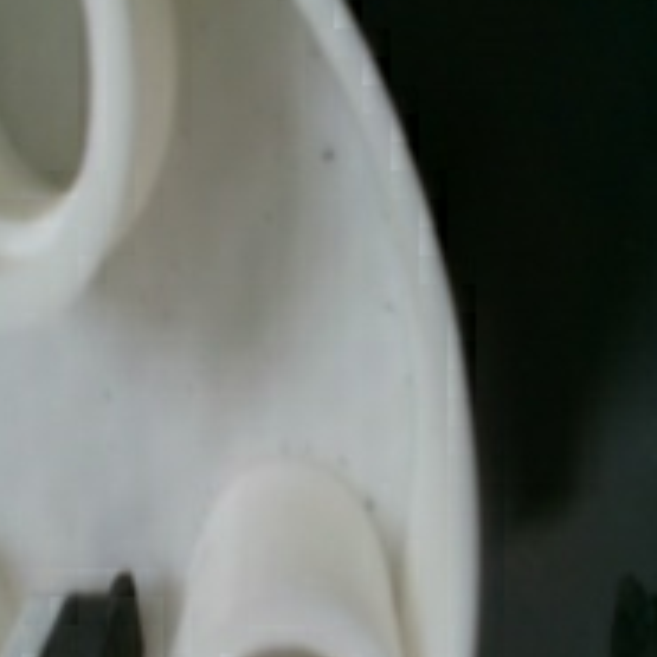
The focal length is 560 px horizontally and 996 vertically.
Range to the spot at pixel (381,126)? Roughly 7.8 centimetres.
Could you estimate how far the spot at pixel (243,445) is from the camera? It's roughly 8.4 centimetres from the lens.
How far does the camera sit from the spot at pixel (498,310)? Approximately 9.2 centimetres.
